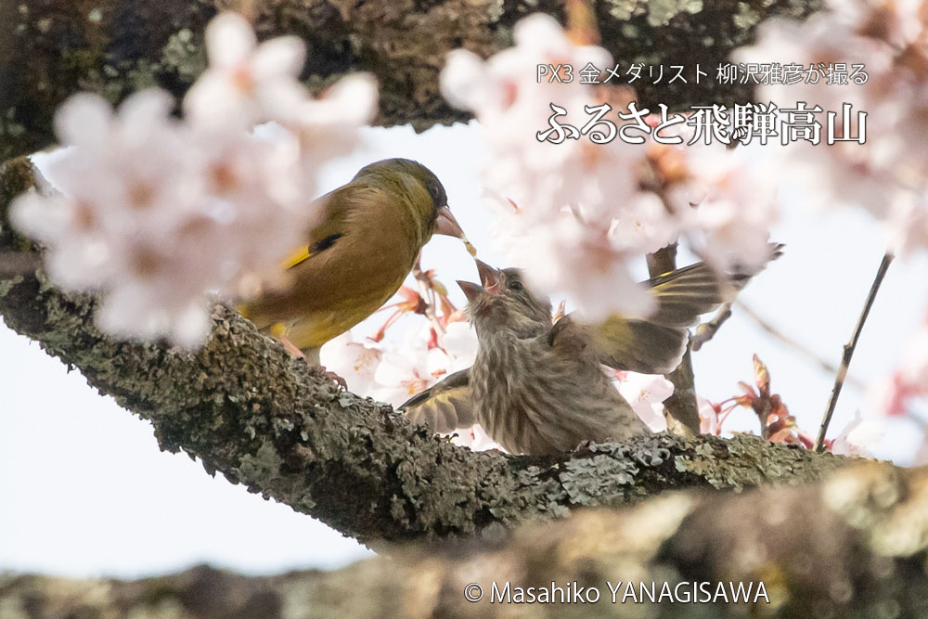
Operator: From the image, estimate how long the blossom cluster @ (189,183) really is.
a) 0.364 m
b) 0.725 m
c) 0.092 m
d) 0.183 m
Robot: c) 0.092 m
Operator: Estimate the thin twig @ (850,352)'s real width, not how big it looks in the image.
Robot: 0.003 m
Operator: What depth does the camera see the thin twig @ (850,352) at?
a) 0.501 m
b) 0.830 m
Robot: a) 0.501 m
